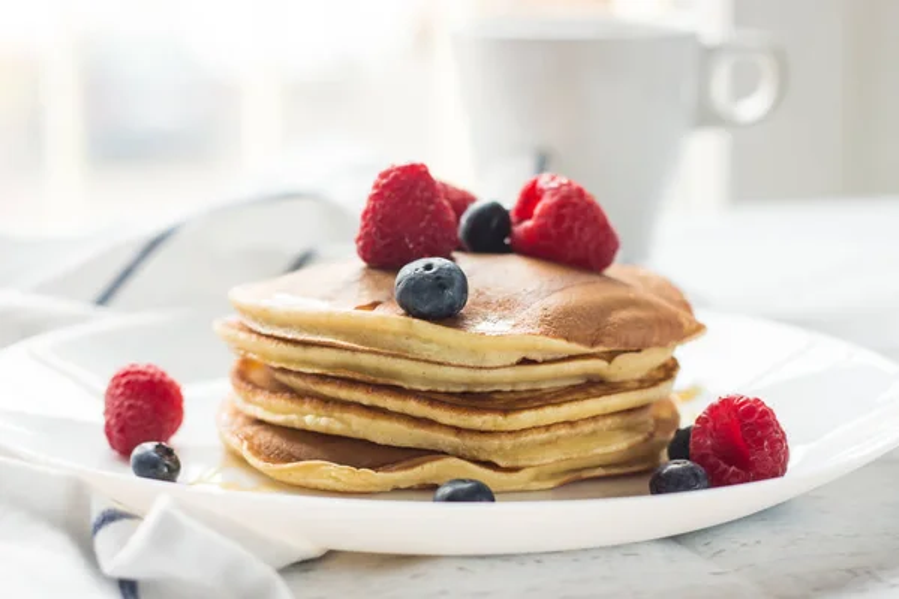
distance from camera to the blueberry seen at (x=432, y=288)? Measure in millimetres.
455 millimetres
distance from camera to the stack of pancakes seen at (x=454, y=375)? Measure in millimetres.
461 millimetres
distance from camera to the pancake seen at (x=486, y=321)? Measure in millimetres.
462 millimetres
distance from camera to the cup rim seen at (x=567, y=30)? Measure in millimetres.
706 millimetres
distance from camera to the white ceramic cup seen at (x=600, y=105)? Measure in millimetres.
654 millimetres
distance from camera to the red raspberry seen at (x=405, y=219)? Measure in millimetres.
491 millimetres
